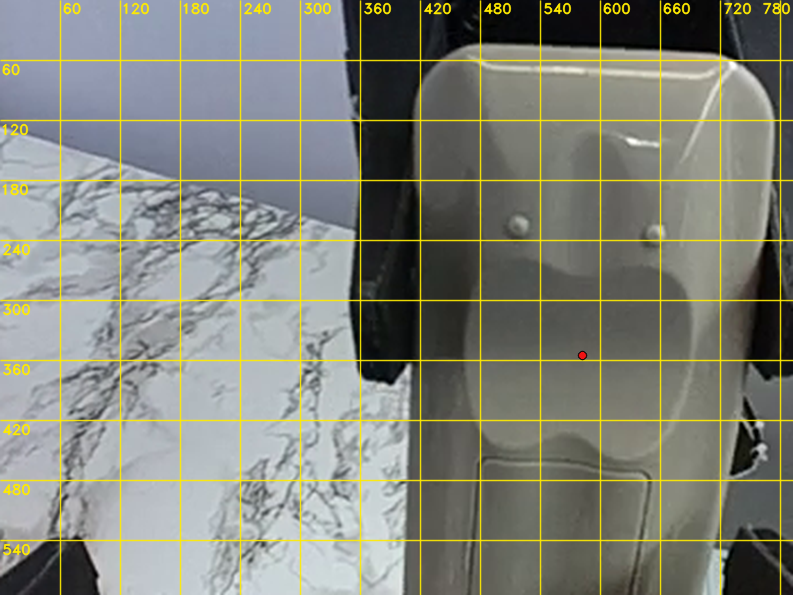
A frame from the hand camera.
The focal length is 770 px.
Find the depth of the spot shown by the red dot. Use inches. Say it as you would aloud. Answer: four inches
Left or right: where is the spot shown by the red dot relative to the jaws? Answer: right
